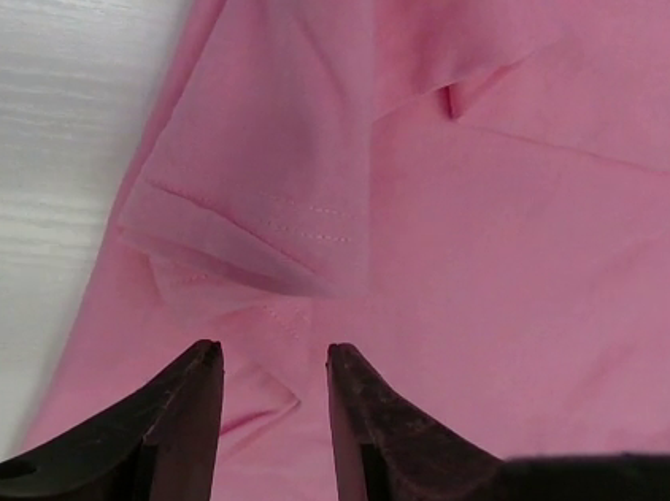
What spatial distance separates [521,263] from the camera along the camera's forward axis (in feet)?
0.746

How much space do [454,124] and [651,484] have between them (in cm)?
17.6

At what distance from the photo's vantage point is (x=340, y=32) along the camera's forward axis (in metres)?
0.147

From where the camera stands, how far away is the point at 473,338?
236mm

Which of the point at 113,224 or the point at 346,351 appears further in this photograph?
the point at 113,224

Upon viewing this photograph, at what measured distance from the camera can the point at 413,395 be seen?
241 mm

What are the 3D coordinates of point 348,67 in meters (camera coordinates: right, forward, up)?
(0.003, 0.147, 0.043)

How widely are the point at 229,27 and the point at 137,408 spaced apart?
10.5 centimetres

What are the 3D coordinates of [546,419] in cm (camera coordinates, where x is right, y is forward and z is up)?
(8.8, 26.0, -7.1)

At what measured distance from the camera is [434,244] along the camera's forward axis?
0.217 metres

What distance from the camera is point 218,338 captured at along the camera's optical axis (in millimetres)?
213

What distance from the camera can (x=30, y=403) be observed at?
21.2 cm

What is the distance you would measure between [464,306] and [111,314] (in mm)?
125

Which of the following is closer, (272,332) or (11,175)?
(11,175)

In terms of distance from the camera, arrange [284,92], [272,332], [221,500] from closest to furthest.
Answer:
[284,92]
[272,332]
[221,500]

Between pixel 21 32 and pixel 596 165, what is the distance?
0.184 meters

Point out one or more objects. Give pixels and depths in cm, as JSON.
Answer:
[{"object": "sleeve hem", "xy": [261, 225], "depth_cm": 15.5}]

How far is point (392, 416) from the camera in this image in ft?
0.309
